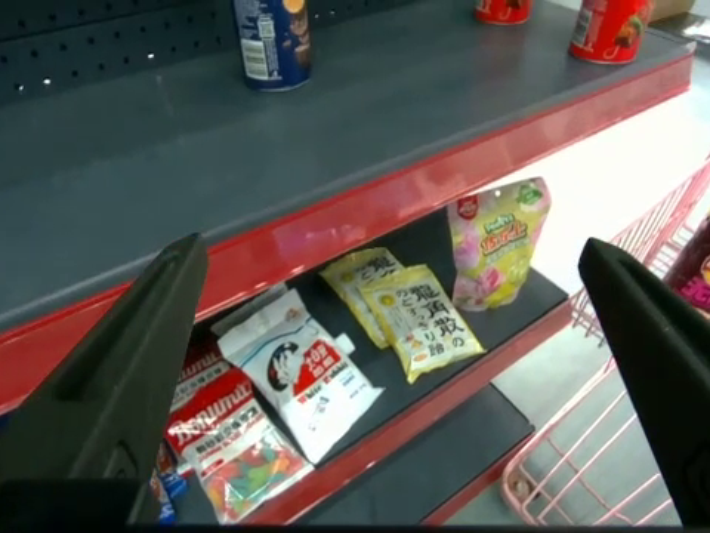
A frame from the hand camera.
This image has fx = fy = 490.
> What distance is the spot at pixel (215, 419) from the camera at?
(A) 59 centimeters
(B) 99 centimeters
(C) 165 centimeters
A
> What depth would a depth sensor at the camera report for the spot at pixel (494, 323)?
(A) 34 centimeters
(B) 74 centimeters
B
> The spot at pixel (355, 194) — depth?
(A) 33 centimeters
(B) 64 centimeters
A
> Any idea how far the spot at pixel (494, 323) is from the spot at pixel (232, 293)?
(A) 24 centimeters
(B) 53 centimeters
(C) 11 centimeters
B
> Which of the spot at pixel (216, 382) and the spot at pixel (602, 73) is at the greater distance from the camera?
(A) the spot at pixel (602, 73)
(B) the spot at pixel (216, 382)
B
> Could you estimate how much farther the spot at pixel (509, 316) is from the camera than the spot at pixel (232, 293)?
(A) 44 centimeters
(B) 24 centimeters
A
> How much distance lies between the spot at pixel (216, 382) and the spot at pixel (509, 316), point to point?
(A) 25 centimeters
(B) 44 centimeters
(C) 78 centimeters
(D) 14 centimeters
B
